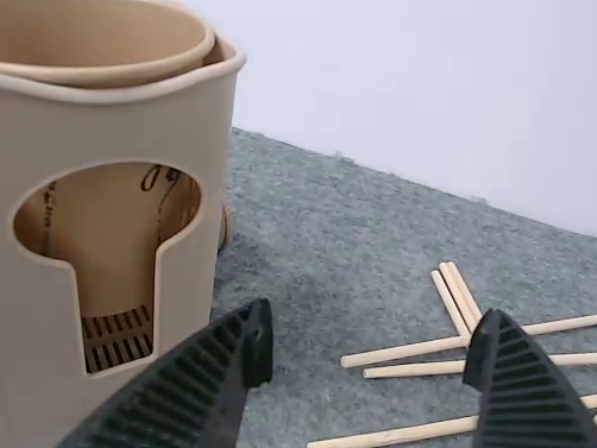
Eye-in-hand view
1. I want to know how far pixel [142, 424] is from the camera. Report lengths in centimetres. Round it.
Roughly 9 cm.
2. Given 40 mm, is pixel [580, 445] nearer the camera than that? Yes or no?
no
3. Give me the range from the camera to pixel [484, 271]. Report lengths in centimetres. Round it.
Depth: 37 cm.
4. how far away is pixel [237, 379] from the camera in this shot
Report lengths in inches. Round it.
Close to 4 in.
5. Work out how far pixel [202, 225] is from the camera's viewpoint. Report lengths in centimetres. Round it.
Roughly 17 cm from the viewpoint.
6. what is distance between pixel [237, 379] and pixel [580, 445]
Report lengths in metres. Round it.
That's roughly 0.06 m.
